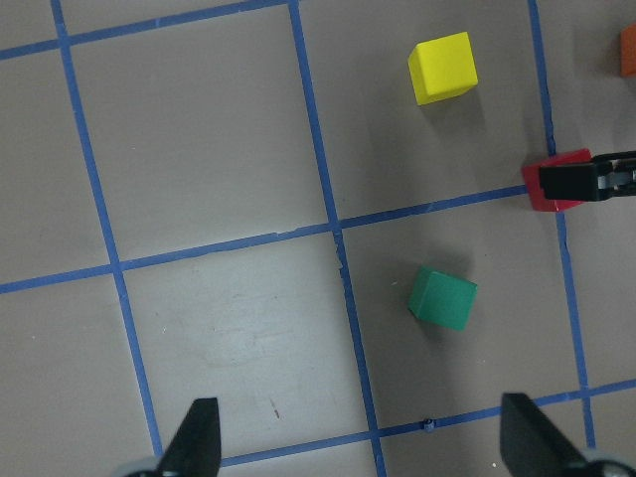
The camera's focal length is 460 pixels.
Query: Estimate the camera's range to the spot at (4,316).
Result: 19.6 inches
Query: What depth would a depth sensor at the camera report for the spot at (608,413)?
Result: 20.3 inches
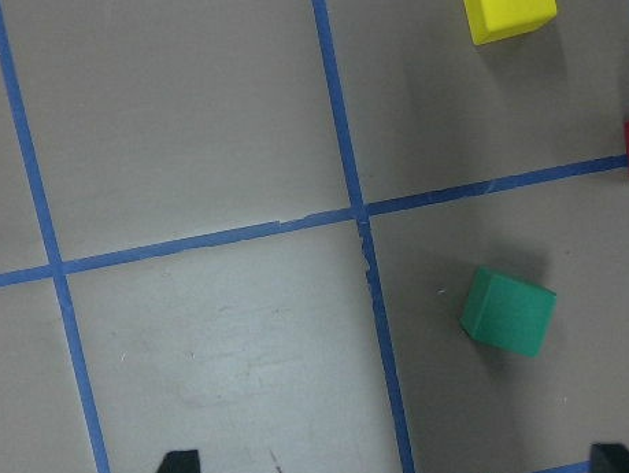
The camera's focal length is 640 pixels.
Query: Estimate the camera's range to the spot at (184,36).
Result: 18.9 inches
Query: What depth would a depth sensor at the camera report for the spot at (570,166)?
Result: 19.0 inches
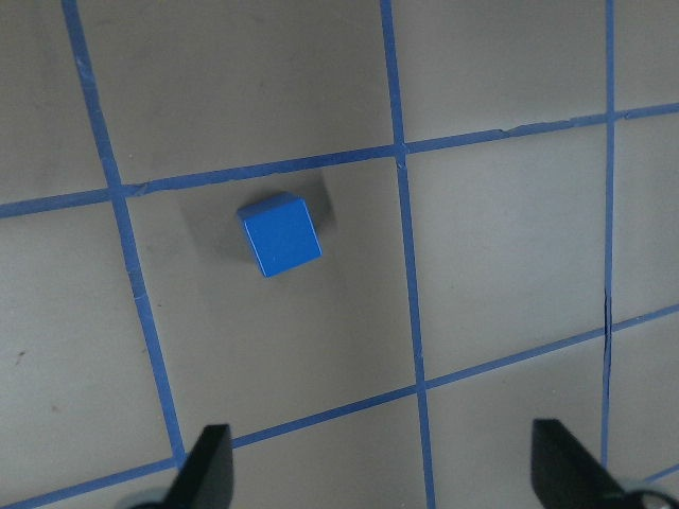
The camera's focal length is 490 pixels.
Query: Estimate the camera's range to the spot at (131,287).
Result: 15.5 inches
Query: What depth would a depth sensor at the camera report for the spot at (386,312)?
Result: 18.6 inches
